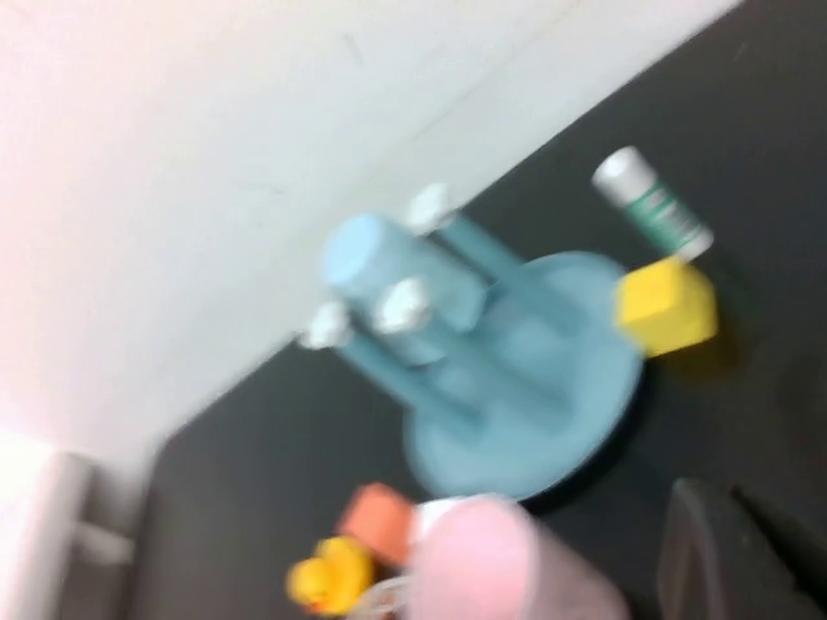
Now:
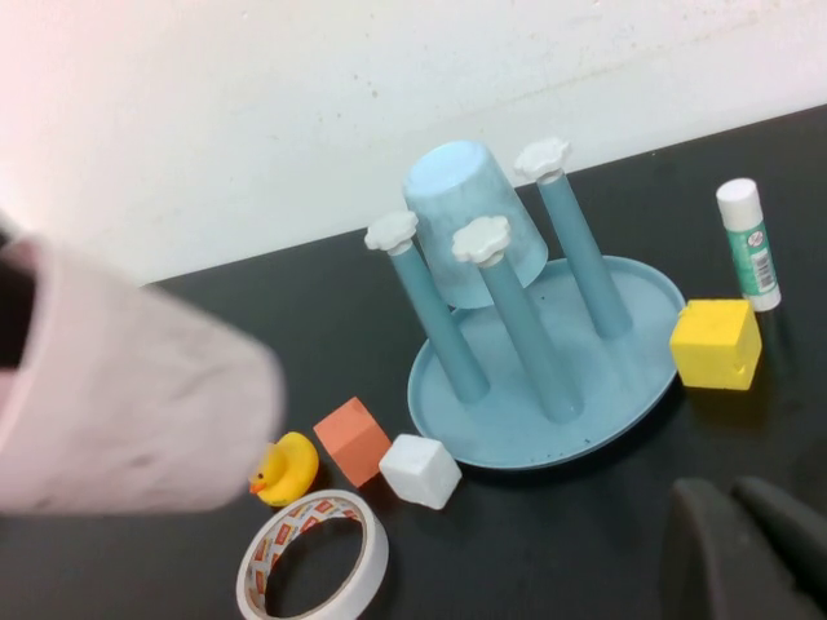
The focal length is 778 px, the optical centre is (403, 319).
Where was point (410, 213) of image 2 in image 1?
[337, 303]
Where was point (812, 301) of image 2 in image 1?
[736, 227]
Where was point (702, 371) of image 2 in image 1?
[663, 336]
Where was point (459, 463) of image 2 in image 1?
hidden
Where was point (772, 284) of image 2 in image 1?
[696, 228]
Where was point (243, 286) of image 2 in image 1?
[240, 409]
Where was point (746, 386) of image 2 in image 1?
[711, 333]
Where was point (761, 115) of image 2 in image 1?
[631, 64]
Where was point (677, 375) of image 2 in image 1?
[646, 345]
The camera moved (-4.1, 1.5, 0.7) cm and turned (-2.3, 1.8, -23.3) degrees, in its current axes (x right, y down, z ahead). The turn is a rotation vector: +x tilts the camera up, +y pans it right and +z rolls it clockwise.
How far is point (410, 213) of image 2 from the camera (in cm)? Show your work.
In image 1: (337, 303)
Lens distortion: small
Without the rotation = (337, 303) rotated by (2.3, -1.8, 23.3) degrees = (331, 243)
Disparity in x = 331 − 410 = -79 px
Pixels from centre = 331 − 403 = -72 px
Depth = (focal length × move right − pixels from centre × move ahead) / disparity = (778 × (-4.1) − (-72) × 0.7) / (-79) = (-3189.8 − (-50.4)) / (-79) = -3139.4 / (-79) = 39.7 cm
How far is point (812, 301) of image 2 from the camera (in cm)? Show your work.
In image 1: (736, 227)
Lens distortion: small
Without the rotation = (736, 227) rotated by (2.3, -1.8, 23.3) degrees = (724, 331)
Disparity in x = 724 − 812 = -88 px
Pixels from centre = 724 − 403 = 321 px
Depth = (focal length × move right − pixels from centre × move ahead) / disparity = (778 × (-4.1) − 321 × 0.7) / (-88) = (-3189.8 − 224.7) / (-88) = -3414.5 / (-88) = 38.8 cm
